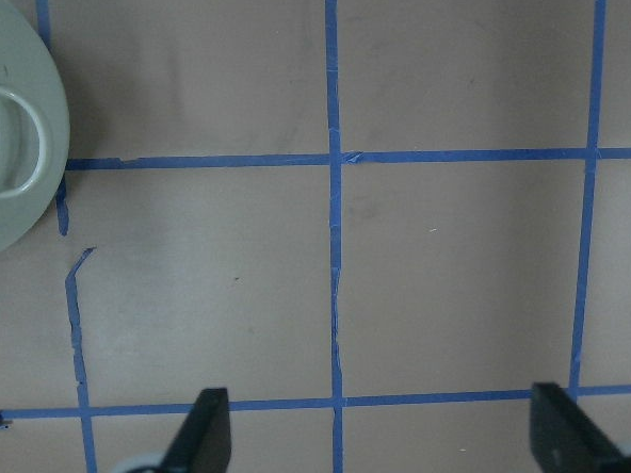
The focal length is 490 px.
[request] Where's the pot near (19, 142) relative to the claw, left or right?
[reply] Left.
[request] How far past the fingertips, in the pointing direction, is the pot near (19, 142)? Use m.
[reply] ~0.183 m.
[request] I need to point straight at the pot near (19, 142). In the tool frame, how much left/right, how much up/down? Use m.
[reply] Left: 0.230 m / up: 0.093 m.
